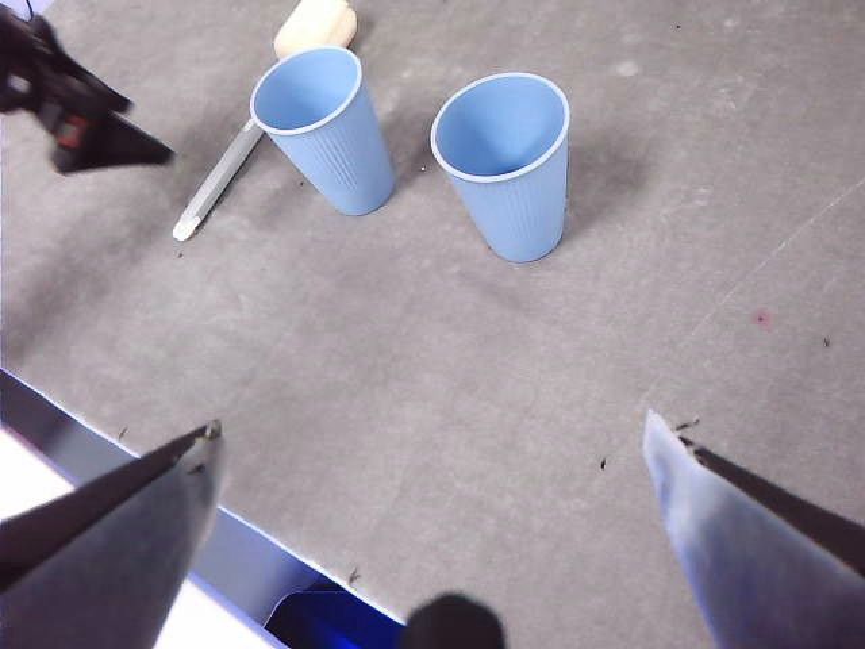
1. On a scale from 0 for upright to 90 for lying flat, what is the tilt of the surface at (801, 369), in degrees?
90°
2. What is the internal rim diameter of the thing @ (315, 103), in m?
0.07 meters
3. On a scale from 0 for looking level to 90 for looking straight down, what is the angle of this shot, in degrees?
59°
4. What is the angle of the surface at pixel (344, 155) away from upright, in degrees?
8°
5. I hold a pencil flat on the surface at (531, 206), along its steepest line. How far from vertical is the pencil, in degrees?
4°
